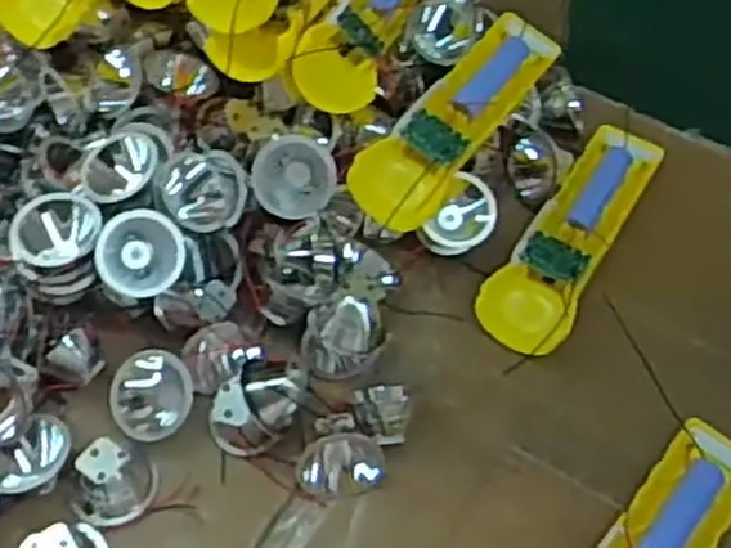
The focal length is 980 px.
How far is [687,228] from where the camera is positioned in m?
0.619

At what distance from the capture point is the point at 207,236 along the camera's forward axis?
20.69 inches

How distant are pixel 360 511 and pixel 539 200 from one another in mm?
202

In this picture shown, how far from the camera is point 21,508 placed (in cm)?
48.9

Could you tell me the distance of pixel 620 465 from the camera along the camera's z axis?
0.491m

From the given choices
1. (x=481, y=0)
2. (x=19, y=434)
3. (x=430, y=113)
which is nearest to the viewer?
(x=19, y=434)

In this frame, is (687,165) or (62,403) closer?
(62,403)

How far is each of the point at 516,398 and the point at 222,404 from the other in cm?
15.1

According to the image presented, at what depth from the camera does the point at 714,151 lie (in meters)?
0.591

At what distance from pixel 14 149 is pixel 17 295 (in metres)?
0.111

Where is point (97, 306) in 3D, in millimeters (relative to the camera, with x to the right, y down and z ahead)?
(-144, 17, 532)

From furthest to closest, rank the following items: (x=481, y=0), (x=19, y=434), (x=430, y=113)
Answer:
(x=481, y=0), (x=430, y=113), (x=19, y=434)

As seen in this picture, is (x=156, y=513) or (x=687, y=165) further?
(x=687, y=165)

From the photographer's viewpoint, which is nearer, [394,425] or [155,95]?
[394,425]

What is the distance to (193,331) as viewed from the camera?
516mm

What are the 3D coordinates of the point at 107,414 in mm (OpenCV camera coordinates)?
(-132, 71, 513)

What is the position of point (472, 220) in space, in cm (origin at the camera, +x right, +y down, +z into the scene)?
(6.3, -3.2, 57.3)

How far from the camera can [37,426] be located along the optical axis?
19.04 inches

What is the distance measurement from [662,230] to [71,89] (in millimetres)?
379

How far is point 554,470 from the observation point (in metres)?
0.500

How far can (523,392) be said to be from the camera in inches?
20.30

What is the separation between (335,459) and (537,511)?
10.2 cm

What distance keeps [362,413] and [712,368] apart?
0.184 meters
